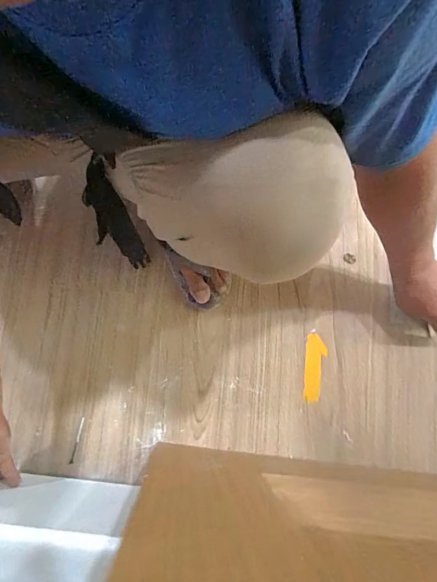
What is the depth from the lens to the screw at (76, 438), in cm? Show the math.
Edges: (84, 416), (70, 465)
Actual size across the line of sight ≈ 8.2 cm
Size in pixels = √((84 − 70)² + (465 − 416)²) = 51 px
Focal length ≈ 360 px
Depth = focal length × actual size / size in pixels = 360 × 8.2 / 51 = 57.9 cm
